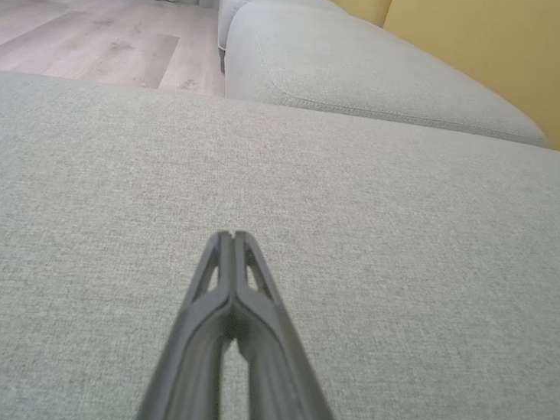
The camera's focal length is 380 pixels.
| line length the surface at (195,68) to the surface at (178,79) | 0.2 m |
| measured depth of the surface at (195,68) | 1.7 m |
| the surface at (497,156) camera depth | 0.4 m |
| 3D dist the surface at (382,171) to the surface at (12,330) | 0.3 m |
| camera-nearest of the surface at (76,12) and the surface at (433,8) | the surface at (433,8) |
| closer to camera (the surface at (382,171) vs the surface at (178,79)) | the surface at (382,171) |
